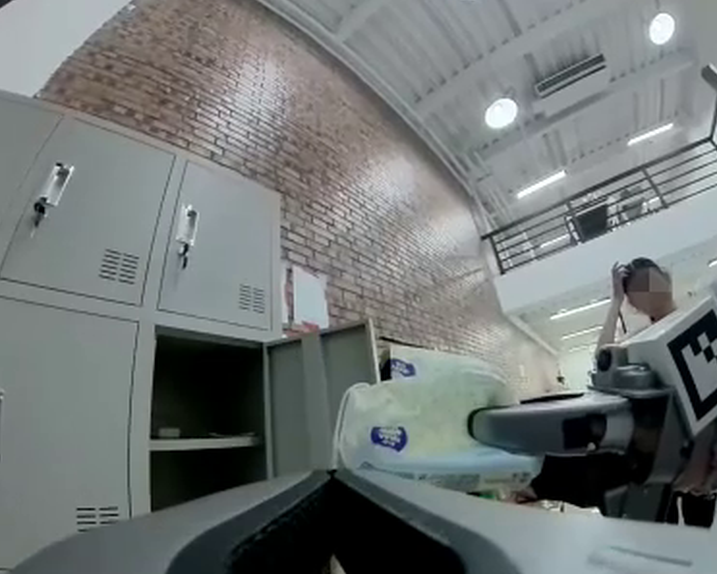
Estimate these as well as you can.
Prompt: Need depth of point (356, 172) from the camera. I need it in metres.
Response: 2.37

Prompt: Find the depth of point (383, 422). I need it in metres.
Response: 0.18

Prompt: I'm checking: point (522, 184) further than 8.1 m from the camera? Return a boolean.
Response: False

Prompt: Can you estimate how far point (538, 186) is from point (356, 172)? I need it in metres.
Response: 4.68

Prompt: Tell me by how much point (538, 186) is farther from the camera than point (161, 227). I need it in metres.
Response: 4.75

